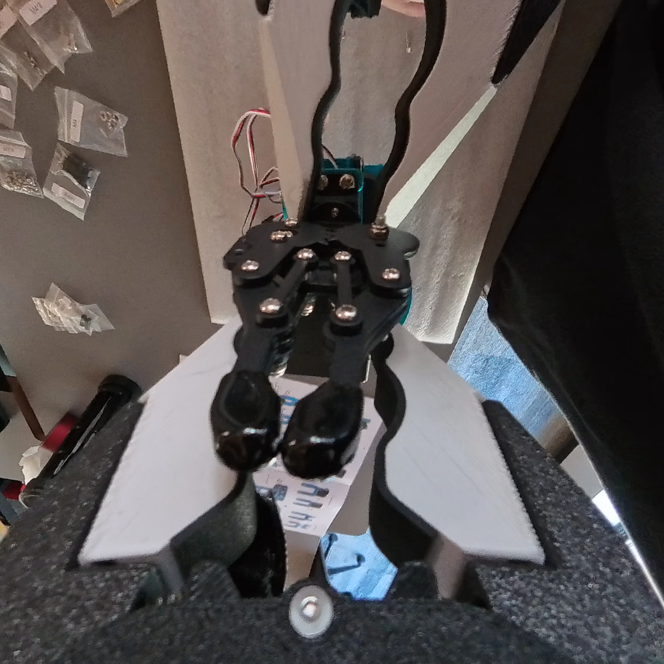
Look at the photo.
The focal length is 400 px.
Compare the depth of the surface at <510, 363> and the surface at <453, 413>. Which is farther?
A) the surface at <453, 413> B) the surface at <510, 363>

B) the surface at <510, 363>

Report the depth value at the surface at <577, 396>.
A) 19.9 cm B) 28.2 cm

B) 28.2 cm

Distance from the surface at <199, 510> to the surface at <278, 302>?
A) 1.6 cm B) 4.6 cm C) 2.7 cm D) 7.7 cm

B) 4.6 cm

So is the surface at <39, 460> further from the camera than 40 cm, would you say?
A) Yes B) No

A) Yes

What's the straight distance from the surface at <510, 363> over to the surface at <39, 460>?
A) 39.0 cm B) 342.6 cm C) 80.5 cm D) 166.1 cm

D) 166.1 cm

Find the depth of the surface at <278, 302>.
A) 14.2 cm B) 9.1 cm

B) 9.1 cm

Let me know the depth of the surface at <130, 323>.
A) 97.5 cm B) 68.7 cm C) 138.3 cm D) 48.4 cm

D) 48.4 cm

